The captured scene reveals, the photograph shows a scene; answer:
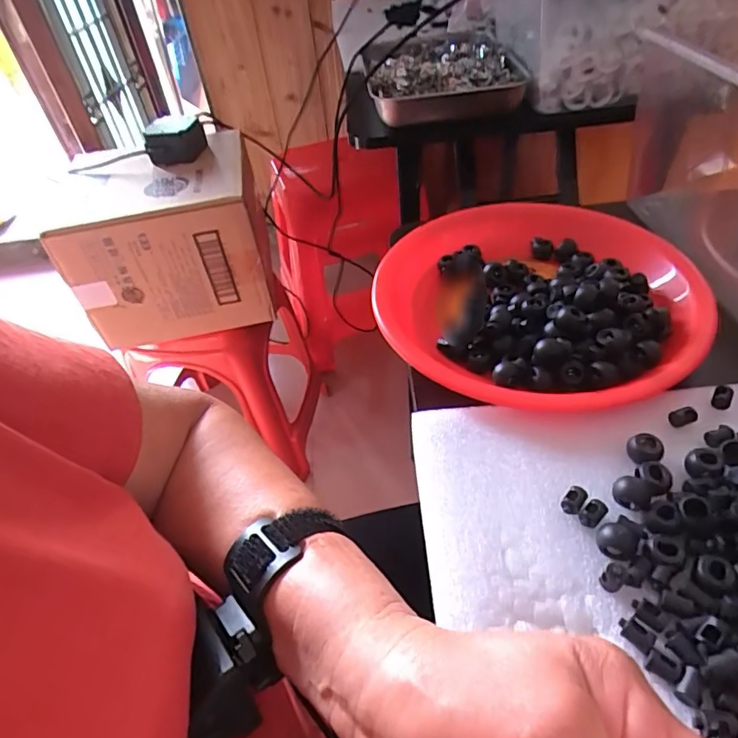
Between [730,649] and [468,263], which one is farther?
[468,263]

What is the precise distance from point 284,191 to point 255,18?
496mm

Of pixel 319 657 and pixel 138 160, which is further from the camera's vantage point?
pixel 138 160

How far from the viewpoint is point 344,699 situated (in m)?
0.190

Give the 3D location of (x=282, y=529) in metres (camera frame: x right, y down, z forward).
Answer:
(-0.042, 0.078, 0.251)

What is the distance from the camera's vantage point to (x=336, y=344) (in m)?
1.347

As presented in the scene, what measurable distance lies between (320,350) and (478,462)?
104.4 cm

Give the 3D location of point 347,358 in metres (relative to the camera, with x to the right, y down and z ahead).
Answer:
(-0.055, -0.028, 1.339)

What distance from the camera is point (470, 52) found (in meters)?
0.707

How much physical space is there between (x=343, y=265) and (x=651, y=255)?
782 millimetres

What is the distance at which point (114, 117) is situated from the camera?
128.3 centimetres

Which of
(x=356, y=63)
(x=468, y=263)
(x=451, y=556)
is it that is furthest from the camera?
(x=356, y=63)

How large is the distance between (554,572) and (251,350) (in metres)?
0.742

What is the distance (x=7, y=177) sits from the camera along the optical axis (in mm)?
1832

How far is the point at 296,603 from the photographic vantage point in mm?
218

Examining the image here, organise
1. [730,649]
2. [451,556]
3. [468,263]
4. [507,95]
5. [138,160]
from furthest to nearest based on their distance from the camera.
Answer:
[138,160]
[507,95]
[468,263]
[451,556]
[730,649]

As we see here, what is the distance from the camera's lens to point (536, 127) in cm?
64.8

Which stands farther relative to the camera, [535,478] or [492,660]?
[535,478]

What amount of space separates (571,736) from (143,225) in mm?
748

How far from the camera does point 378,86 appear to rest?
0.659 meters

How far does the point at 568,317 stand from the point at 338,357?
1.031 meters

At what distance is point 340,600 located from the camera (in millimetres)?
209

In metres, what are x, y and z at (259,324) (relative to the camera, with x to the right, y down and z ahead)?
(-0.188, -0.077, 0.885)
